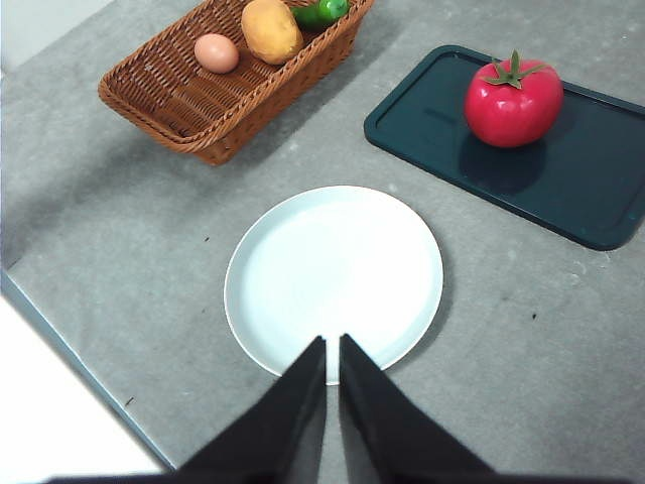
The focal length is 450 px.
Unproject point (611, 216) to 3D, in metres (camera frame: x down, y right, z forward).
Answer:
(-0.020, 0.232, 0.378)

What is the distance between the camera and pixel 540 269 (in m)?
0.370

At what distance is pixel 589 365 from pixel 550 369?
0.087ft

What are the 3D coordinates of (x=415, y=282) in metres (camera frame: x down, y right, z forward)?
(0.035, 0.071, 0.378)

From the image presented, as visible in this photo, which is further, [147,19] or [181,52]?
[147,19]

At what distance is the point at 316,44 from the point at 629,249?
349 mm

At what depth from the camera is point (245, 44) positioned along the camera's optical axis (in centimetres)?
58.4

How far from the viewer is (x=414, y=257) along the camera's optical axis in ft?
1.277

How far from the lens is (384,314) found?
0.370 meters

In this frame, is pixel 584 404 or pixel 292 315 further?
pixel 292 315

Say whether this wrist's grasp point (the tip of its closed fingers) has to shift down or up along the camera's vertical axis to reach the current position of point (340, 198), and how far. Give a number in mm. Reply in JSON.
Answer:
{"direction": "up", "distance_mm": 70}

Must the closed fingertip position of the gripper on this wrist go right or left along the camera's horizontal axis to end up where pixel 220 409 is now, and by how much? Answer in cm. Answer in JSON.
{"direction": "left", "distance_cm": 8.7}

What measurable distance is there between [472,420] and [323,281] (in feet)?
0.520

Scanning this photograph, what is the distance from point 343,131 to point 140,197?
23.0 cm

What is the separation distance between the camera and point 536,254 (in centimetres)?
37.8

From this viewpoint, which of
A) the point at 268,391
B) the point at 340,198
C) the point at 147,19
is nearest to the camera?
the point at 268,391

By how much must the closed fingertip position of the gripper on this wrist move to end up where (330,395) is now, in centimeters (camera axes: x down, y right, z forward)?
(8.8, -0.1, 22.2)

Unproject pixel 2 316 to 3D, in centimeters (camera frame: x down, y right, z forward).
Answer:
(7.4, -32.1, 44.6)

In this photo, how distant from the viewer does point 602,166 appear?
40.5 cm

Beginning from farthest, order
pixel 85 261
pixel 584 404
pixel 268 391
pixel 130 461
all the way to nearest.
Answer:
pixel 85 261 > pixel 130 461 > pixel 584 404 > pixel 268 391

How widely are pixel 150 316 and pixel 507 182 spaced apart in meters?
0.346

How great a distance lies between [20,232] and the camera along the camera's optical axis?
0.500m

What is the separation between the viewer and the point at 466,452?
0.234 ft

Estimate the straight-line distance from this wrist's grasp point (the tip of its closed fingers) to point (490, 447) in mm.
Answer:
243

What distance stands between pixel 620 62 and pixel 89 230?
581 mm

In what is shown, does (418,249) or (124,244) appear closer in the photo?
(418,249)

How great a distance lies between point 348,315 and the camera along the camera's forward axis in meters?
0.375
